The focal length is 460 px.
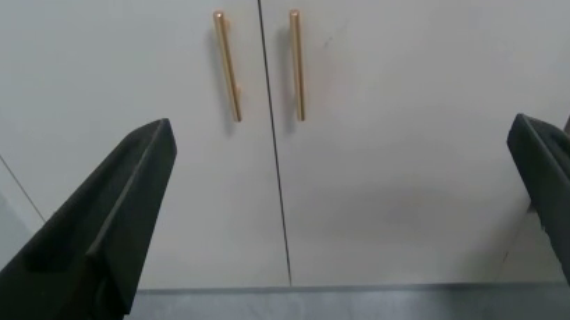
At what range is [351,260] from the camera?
31.91 inches

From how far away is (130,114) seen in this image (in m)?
0.59

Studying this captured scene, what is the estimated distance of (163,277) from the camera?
868 millimetres

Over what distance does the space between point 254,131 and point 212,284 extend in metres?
0.40

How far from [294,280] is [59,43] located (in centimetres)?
56.3

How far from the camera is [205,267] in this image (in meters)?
0.84

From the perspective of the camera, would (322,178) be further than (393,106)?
Yes

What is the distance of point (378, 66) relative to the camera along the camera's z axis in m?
0.52

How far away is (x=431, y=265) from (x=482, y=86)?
395 mm

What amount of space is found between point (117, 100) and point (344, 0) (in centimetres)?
30.4

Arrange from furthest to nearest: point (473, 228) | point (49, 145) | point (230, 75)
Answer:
point (473, 228)
point (49, 145)
point (230, 75)

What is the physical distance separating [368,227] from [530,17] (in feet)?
1.30

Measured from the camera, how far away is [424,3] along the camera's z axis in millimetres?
465

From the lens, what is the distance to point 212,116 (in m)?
0.58

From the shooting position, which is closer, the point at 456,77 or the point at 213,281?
the point at 456,77

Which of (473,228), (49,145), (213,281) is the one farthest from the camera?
(213,281)

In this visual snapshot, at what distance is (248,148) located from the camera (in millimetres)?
622

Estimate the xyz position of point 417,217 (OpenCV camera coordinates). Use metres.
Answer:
(0.211, 0.092, 0.717)

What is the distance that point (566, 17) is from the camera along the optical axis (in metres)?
0.47

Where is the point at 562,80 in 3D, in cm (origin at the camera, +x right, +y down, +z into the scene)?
(33.4, -9.7, 52.6)

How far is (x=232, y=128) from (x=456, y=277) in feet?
1.74

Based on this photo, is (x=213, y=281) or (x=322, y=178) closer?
(x=322, y=178)

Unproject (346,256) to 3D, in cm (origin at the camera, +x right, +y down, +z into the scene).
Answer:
(10.8, 17.0, 80.0)
